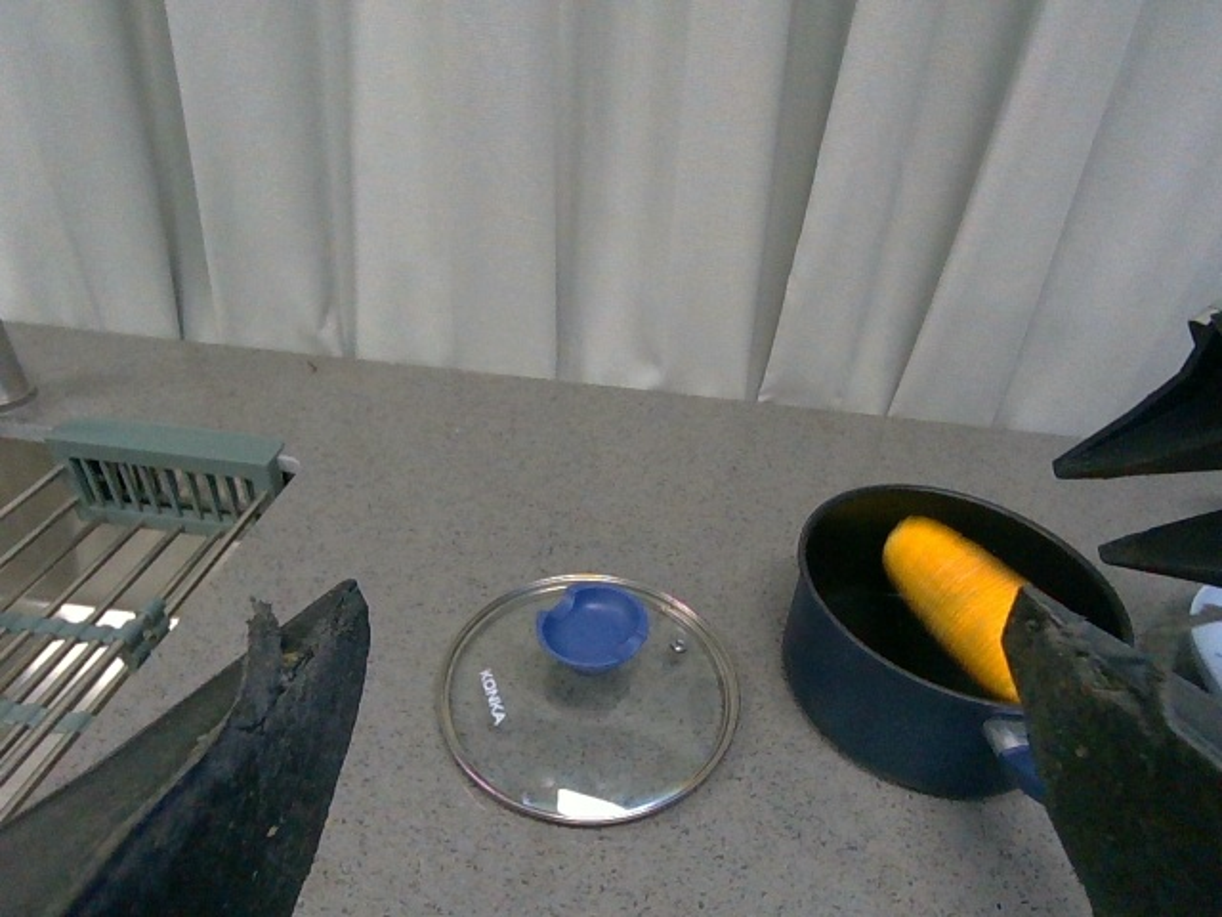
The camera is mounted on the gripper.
For the lid at (x=575, y=740), the width is 6.6 inches.
Looking through the camera, the lid at (x=575, y=740) is about 16.1 inches away.
The z-distance from the camera to the pot is 14.5 inches.
From the pot at (x=875, y=682) to the lid at (x=575, y=740) it is 6.2 inches.
